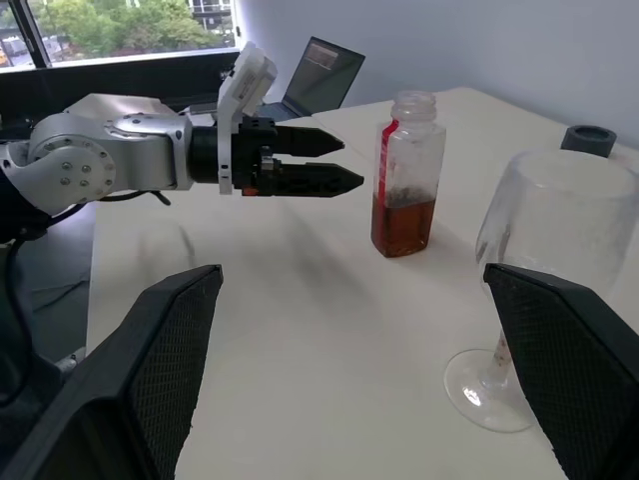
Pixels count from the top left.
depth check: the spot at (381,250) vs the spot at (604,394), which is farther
the spot at (381,250)
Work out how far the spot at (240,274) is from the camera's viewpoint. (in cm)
approx. 39 cm
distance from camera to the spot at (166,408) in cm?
approx. 7 cm
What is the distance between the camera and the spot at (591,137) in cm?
approx. 53 cm
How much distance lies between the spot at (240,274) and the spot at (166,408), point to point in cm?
approx. 33 cm
